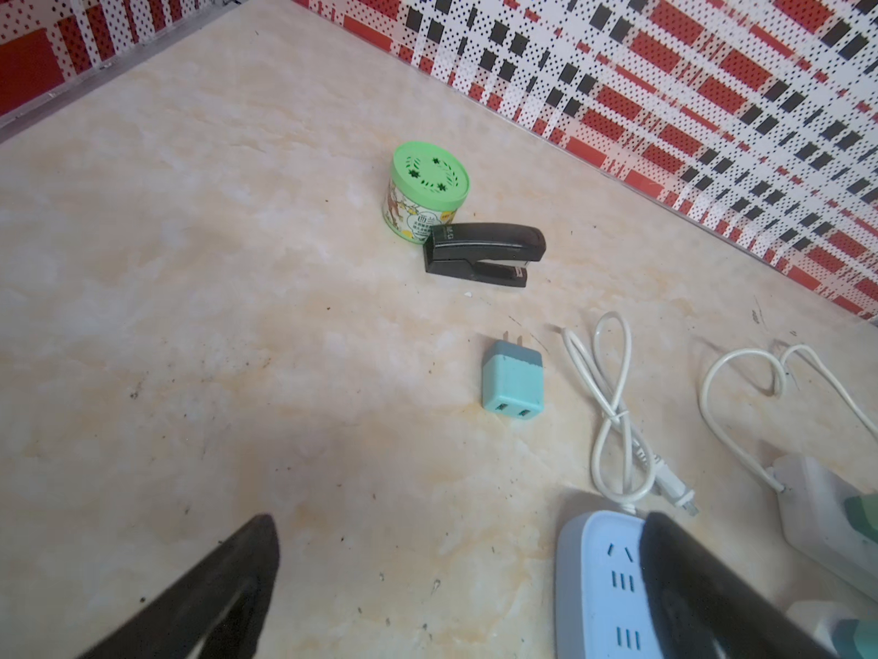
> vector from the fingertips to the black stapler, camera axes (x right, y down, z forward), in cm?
(2.0, -11.3, 21.4)
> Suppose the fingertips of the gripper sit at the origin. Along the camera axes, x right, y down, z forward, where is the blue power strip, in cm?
(8.5, 8.5, 12.2)
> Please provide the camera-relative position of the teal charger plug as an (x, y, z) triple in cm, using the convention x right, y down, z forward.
(3.9, 3.7, 26.7)
